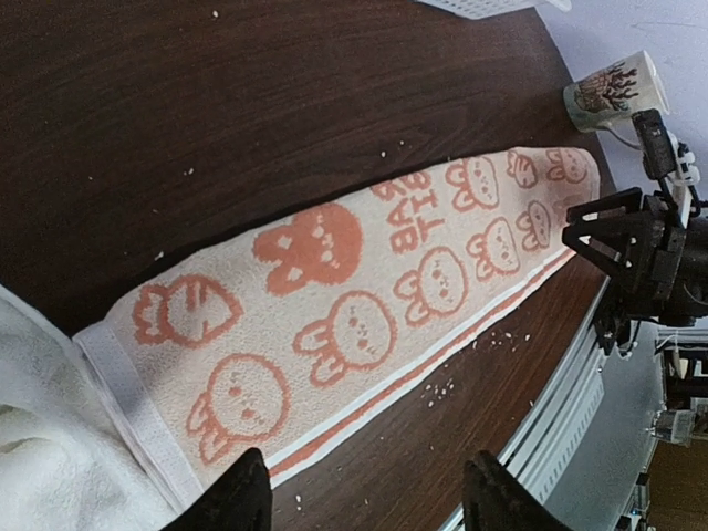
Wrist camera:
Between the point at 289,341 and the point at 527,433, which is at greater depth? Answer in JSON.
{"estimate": "point at 527,433"}

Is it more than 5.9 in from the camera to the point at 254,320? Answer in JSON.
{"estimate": true}

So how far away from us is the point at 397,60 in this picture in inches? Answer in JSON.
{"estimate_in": 10.5}

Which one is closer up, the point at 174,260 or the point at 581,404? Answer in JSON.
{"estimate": "point at 174,260"}

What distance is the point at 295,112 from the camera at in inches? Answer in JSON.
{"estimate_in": 8.4}

